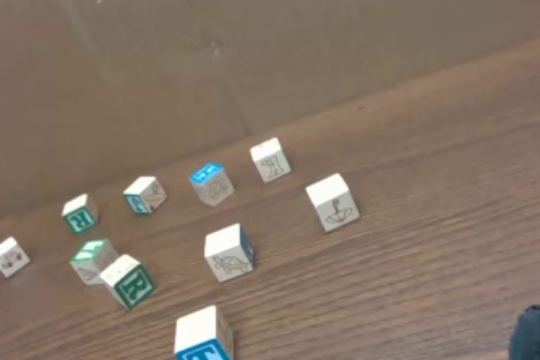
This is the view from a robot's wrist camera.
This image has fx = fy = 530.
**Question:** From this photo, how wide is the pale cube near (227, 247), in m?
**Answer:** Around 0.035 meters.

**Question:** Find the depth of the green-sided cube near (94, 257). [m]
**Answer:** Around 0.486 meters.

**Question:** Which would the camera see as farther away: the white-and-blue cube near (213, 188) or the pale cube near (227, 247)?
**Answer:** The white-and-blue cube.

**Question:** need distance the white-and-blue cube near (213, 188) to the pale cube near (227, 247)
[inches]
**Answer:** Around 5.0 inches.

